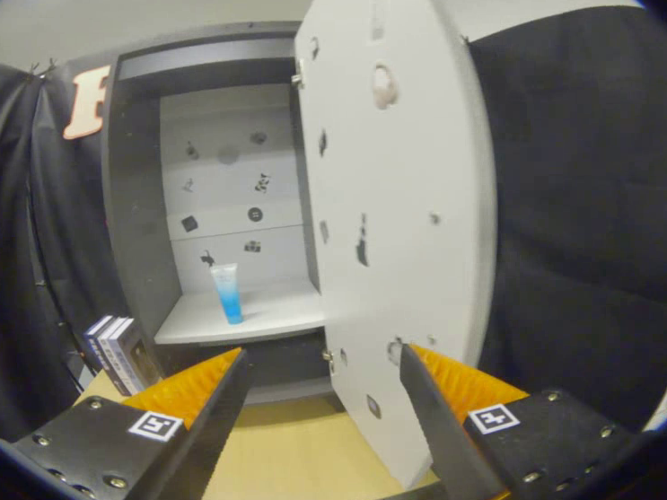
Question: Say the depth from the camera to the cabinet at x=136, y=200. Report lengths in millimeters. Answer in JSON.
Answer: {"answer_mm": 464}

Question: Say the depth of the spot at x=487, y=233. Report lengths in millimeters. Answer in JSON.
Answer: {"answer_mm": 143}

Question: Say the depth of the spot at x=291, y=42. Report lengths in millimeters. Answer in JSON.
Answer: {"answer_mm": 443}

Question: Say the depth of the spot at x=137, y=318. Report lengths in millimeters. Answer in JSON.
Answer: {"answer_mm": 410}

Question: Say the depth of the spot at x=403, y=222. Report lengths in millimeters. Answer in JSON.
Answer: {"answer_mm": 211}

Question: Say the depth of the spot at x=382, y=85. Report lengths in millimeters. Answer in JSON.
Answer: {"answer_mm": 193}

